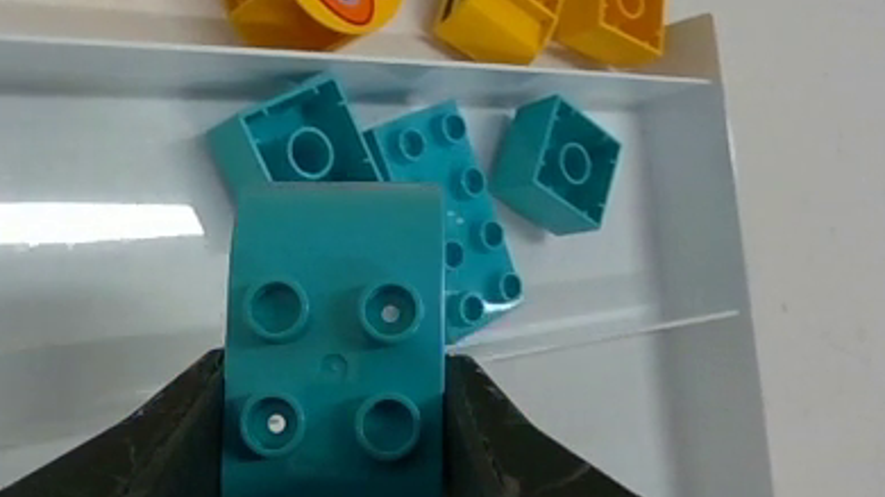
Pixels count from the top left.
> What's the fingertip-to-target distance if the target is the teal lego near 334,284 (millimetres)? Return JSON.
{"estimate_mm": 25}
